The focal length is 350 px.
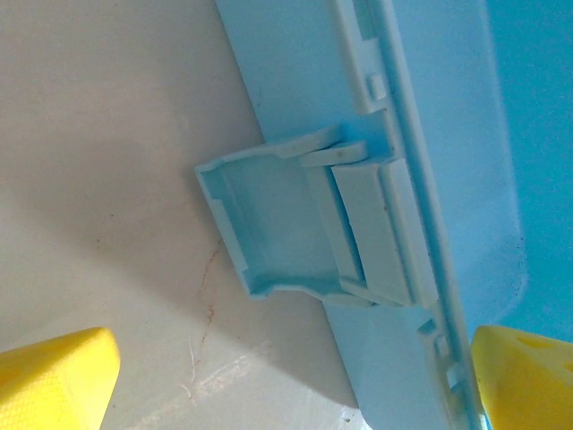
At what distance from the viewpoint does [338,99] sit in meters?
0.074

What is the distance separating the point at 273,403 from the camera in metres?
0.143

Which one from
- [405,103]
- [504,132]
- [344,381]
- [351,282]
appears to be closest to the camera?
[405,103]

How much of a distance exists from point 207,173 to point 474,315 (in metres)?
0.171

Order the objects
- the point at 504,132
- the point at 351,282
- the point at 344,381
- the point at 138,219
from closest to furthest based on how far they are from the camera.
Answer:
the point at 351,282 < the point at 138,219 < the point at 344,381 < the point at 504,132

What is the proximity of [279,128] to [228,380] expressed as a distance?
9.5cm

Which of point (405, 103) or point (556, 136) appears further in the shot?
point (556, 136)

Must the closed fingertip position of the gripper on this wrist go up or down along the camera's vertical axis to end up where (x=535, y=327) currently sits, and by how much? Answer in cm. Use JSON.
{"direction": "down", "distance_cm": 2.9}

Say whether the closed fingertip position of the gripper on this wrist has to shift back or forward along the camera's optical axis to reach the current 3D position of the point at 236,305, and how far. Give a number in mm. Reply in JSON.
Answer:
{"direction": "forward", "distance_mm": 38}

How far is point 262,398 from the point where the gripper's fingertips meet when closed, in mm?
62

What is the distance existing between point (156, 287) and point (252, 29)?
8.6 cm

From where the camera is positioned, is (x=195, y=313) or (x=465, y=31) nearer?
(x=195, y=313)

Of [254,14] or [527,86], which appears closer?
[254,14]

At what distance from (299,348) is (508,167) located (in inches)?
6.06

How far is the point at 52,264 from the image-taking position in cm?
10.2

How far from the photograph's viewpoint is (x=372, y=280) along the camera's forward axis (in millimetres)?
79

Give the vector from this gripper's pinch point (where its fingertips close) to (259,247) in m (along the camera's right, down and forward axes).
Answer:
(-0.011, -0.023, 0.029)

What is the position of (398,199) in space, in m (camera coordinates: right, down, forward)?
(0.021, -0.003, 0.067)

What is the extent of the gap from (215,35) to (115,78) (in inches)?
1.40

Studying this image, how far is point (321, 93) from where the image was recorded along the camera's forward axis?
7.9 centimetres

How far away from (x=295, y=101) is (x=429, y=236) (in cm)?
4.7

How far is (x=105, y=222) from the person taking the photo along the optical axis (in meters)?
0.108

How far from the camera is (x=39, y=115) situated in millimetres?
97

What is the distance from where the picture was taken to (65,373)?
0.243 ft

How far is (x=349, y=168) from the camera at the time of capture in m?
0.070

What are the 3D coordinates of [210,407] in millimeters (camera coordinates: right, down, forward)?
(-28, 72, 131)

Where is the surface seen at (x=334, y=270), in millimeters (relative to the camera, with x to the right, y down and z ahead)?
(13, 15, 98)
